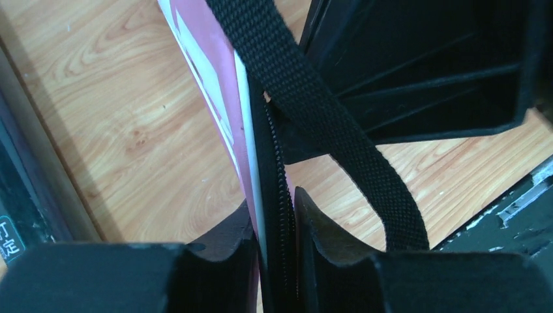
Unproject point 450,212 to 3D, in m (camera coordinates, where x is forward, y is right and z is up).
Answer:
(0.290, 0.175, -0.056)

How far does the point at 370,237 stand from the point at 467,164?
0.127 metres

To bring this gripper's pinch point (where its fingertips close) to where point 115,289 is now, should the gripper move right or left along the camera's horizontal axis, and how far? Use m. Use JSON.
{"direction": "left", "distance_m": 0.017}

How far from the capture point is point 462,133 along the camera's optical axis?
8.7cm

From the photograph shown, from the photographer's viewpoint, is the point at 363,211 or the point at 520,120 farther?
the point at 363,211

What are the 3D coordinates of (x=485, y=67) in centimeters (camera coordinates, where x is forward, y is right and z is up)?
(7.0, 5.2, 2.3)

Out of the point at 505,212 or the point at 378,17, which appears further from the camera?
the point at 505,212

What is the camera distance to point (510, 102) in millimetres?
76

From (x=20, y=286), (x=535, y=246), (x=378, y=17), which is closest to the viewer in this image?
(x=20, y=286)

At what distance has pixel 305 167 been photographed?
0.288 metres

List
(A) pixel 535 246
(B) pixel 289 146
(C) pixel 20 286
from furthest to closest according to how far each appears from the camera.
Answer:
(A) pixel 535 246 > (B) pixel 289 146 > (C) pixel 20 286

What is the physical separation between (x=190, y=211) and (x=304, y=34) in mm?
241

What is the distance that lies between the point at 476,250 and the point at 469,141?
0.112 meters

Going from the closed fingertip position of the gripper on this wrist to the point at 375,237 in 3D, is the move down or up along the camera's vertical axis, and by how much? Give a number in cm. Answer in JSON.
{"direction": "down", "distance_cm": 6.3}

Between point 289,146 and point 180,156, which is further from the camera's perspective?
point 180,156

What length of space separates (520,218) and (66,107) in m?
0.483

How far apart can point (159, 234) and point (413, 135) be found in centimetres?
26.9

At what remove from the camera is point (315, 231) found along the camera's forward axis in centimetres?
8.6

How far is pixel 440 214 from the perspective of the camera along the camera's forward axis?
0.289 metres

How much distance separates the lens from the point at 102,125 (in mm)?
286

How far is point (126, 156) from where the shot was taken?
0.286m

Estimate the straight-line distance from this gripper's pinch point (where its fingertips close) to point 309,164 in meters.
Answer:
0.143

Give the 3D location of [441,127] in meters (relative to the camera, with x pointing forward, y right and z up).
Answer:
(0.090, 0.051, 0.010)

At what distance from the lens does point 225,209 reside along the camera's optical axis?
0.940ft

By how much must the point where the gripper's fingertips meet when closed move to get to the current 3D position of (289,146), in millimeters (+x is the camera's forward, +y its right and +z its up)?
(-44, 4, 22)

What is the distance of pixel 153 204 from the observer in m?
0.286

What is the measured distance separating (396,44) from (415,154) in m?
0.241
